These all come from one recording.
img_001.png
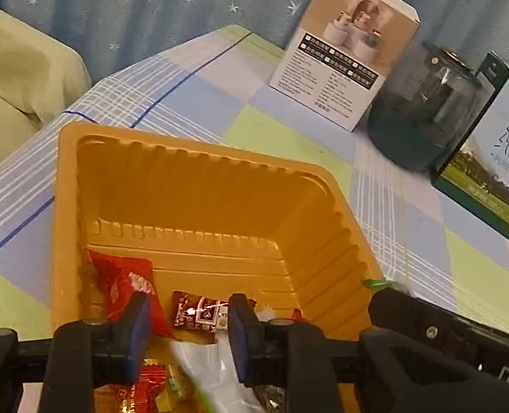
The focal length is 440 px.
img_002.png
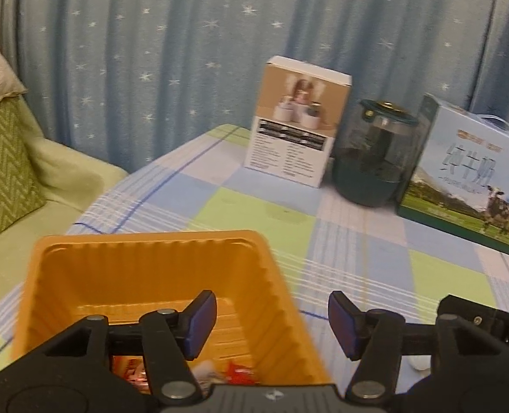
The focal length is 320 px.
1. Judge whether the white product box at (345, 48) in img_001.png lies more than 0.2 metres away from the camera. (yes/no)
Yes
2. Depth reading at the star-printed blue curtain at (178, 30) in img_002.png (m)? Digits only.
0.706
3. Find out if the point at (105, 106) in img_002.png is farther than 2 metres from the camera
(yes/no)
No
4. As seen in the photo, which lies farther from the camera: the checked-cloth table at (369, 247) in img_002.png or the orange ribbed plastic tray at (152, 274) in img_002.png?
checked-cloth table
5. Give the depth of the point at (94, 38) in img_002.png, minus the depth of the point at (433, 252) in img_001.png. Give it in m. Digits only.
0.317
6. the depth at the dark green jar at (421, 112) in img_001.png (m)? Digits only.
0.548
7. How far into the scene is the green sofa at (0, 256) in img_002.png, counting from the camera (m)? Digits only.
0.666
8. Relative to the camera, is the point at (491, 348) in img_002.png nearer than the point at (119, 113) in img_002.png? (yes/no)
Yes
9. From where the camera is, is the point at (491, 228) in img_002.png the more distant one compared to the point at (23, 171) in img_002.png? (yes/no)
No
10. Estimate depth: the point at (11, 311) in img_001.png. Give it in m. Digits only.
0.222
